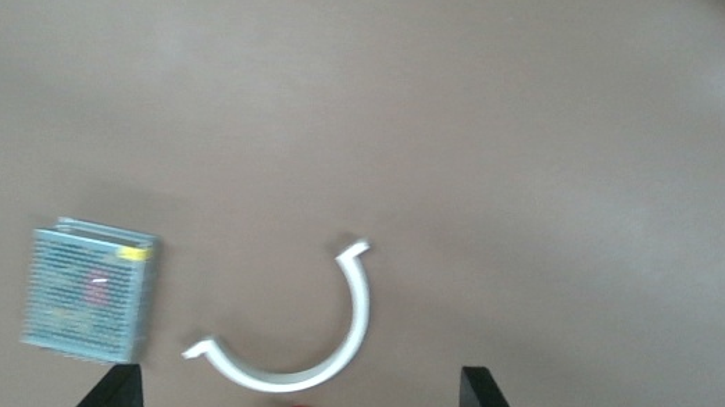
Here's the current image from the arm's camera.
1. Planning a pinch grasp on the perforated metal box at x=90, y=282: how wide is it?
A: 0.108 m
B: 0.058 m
A
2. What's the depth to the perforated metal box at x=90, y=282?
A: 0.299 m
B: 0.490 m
B
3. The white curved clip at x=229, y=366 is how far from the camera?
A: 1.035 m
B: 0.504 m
B
